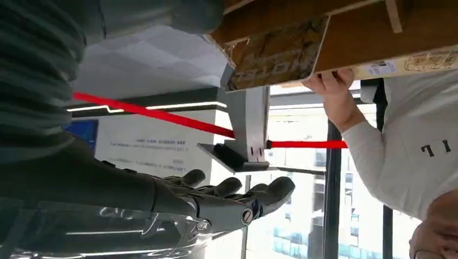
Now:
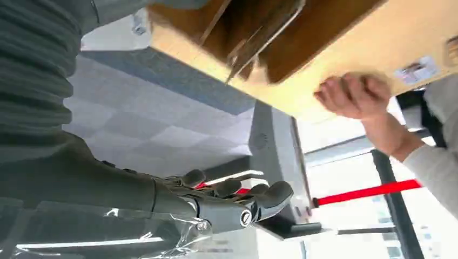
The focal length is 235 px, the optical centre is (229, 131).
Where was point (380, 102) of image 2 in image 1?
[344, 85]
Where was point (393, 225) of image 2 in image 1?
[325, 170]
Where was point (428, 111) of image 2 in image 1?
[383, 90]
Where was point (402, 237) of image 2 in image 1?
[329, 181]
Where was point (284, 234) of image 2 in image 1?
[235, 168]
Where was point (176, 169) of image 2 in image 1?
[142, 87]
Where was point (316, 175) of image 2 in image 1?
[275, 117]
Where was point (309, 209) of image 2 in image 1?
[262, 150]
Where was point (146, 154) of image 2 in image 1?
[111, 65]
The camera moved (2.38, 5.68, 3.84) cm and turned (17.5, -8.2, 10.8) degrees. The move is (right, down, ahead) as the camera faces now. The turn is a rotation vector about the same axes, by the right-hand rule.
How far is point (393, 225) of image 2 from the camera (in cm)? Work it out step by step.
Match in image 1: (325, 170)
Lens distortion: small
Corrected for the turn = (325, 170) rotated by (-17.5, 8.2, -10.8) degrees = (393, 230)
Parallax in y = 230 − 225 = 5 px, too small to triangulate
Depth ≈ 295.8 cm
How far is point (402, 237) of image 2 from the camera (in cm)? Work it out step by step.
Match in image 1: (329, 181)
Lens distortion: small
Corrected for the turn = (329, 181) rotated by (-17.5, 8.2, -10.8) degrees = (403, 243)
Parallax in y = 243 − 237 = 6 px, too small to triangulate
Depth ≈ 271.7 cm
